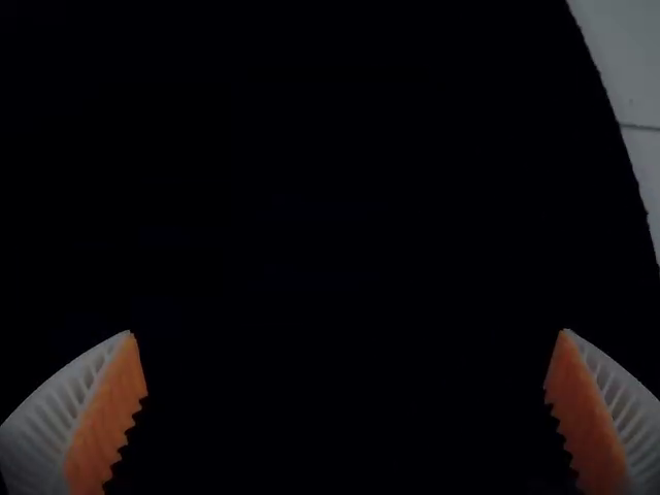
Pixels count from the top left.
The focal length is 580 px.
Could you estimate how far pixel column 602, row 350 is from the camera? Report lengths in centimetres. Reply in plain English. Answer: About 23.0 centimeters from the camera.
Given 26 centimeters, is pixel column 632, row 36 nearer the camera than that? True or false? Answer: False
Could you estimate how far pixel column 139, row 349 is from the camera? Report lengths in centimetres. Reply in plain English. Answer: About 21.9 centimeters from the camera.
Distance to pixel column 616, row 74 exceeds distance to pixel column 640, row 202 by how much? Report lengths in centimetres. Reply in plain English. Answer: Around 5.5 centimeters deeper.
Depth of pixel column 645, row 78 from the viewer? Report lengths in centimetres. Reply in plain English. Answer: It's roughly 32.0 centimeters from the lens.
